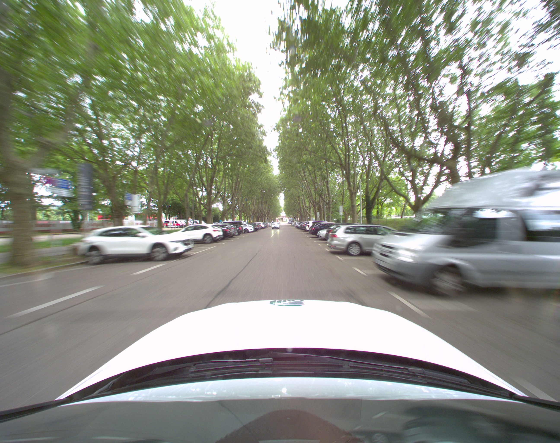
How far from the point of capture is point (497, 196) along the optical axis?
4354 millimetres

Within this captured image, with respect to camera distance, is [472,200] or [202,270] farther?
[202,270]

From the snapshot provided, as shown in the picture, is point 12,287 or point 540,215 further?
point 12,287

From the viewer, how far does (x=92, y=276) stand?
264 inches

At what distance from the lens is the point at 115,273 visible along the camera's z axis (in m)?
7.00

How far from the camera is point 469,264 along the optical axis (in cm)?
422

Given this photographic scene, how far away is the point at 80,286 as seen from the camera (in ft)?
18.3

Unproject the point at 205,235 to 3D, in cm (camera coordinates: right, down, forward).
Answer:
(-636, 124, 1693)

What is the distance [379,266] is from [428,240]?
4.61ft

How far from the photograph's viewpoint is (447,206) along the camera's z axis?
484cm

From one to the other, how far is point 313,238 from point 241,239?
6.52 meters

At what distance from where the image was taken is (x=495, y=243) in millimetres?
4199

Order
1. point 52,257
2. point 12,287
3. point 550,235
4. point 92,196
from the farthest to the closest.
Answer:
point 92,196
point 52,257
point 12,287
point 550,235

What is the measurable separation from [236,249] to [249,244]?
2.21m

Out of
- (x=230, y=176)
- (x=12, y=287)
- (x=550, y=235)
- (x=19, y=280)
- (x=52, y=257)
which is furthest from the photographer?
(x=230, y=176)

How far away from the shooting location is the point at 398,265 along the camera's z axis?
4.51 meters

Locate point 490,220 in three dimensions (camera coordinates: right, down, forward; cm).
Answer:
(465, -1, 473)

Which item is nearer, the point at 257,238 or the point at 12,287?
the point at 12,287

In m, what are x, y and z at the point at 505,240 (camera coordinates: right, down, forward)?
(4.46, 0.40, 4.22)

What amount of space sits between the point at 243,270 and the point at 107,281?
12.4ft

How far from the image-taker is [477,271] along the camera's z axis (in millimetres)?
4212

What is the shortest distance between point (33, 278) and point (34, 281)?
2.58ft

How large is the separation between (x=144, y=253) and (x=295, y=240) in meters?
10.7
